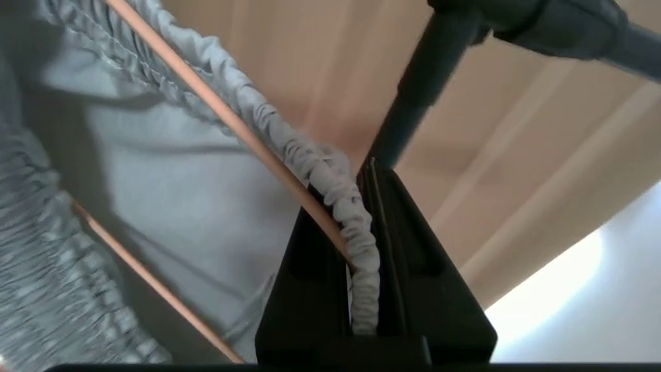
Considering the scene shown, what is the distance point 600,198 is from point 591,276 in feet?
0.61

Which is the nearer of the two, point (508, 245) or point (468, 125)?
point (468, 125)

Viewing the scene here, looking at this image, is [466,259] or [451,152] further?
[466,259]

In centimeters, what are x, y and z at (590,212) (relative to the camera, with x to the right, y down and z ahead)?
(58.7, 5.9, 74.4)

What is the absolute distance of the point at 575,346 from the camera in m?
0.79

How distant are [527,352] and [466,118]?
71.2 cm

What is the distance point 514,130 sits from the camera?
617mm

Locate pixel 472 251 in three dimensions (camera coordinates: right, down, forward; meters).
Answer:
(0.381, 0.174, 0.886)

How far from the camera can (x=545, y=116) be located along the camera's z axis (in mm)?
600

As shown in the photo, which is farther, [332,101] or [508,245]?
[508,245]

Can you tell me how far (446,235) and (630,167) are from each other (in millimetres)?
382

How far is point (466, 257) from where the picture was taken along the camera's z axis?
0.91m

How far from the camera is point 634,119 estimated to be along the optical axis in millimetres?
584

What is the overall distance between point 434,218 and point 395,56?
426 millimetres

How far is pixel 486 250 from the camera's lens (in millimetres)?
885

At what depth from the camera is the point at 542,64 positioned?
1.708 feet

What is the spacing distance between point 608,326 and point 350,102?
765 millimetres

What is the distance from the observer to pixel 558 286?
822 mm

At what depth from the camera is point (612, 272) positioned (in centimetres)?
72.7

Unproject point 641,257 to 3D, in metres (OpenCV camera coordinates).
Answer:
(0.648, 0.148, 0.685)

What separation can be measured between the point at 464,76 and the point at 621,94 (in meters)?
0.29
